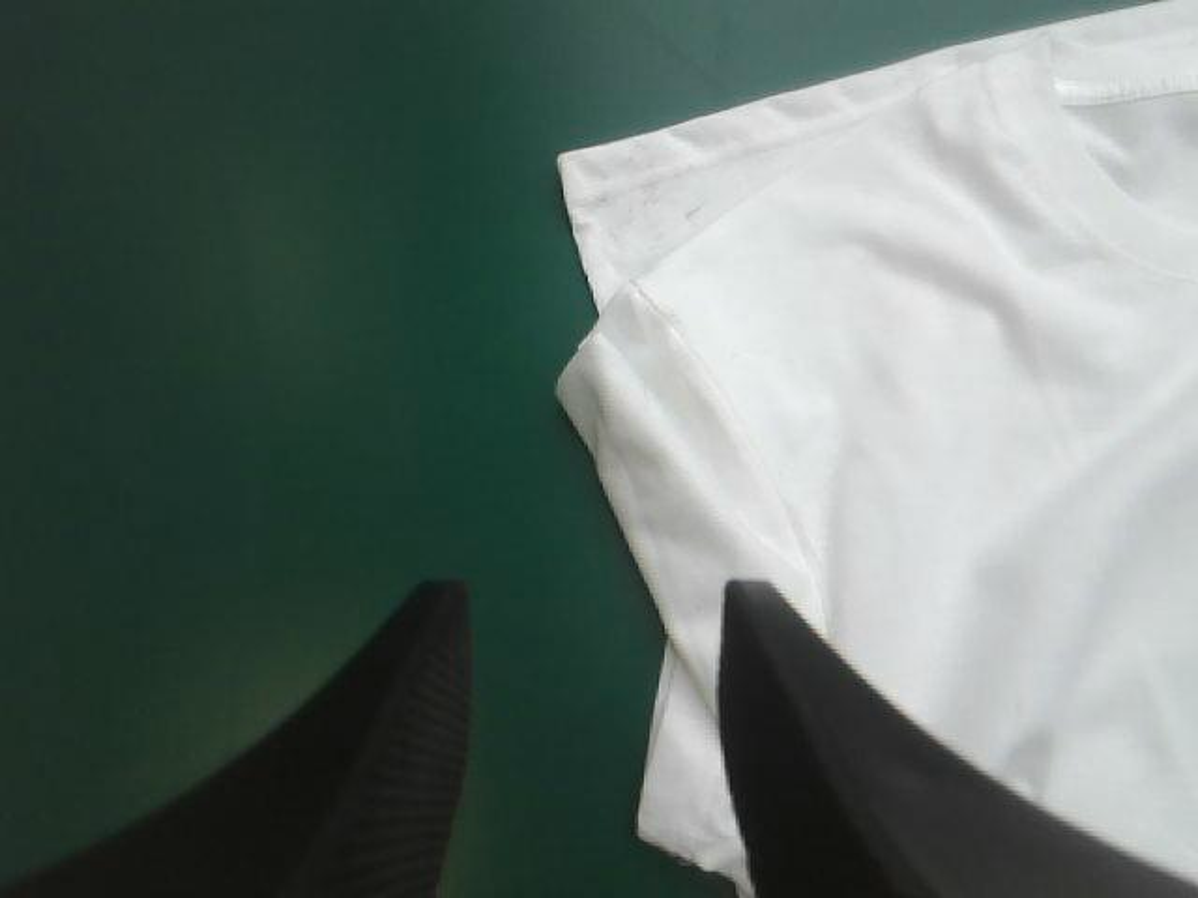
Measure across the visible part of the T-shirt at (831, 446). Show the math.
Actual size ≈ 21.1 cm
Edge pixels: (588, 446), (1185, 446)
Size in the image = 1185 - 588 = 597 px
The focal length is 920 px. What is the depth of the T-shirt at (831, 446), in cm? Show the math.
Depth = focal length * actual size / size in the image = 920 * 21.1 / 597 = 32.5 cm
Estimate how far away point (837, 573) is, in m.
0.330
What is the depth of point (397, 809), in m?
0.083
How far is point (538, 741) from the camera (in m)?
0.329
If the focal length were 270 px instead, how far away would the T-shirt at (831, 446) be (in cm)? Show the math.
Depth = focal length * actual size / size in the image = 270 * 21.1 / 597 = 9.5 cm
